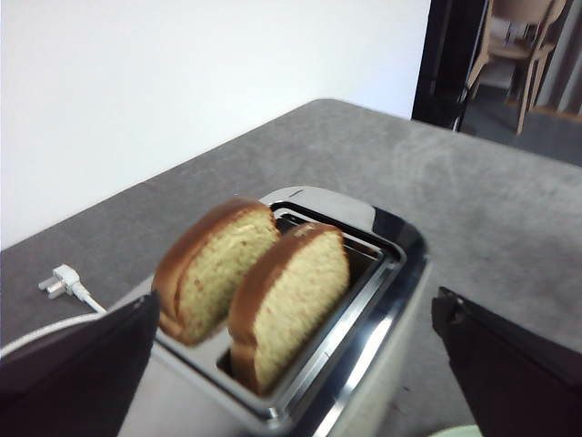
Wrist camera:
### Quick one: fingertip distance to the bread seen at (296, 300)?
4.7 inches

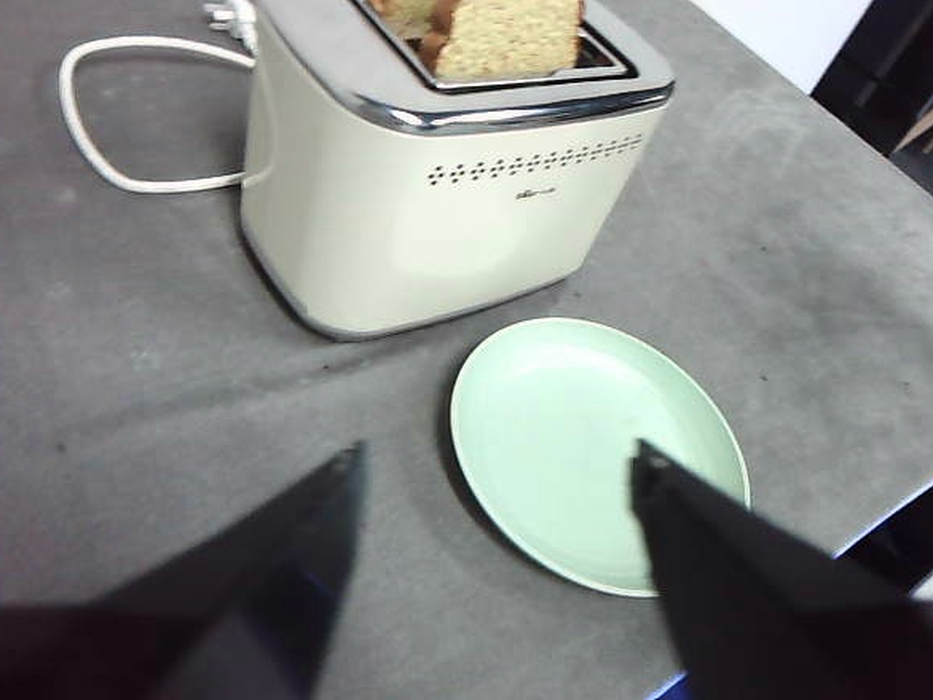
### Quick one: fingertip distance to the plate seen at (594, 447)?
13.8 inches

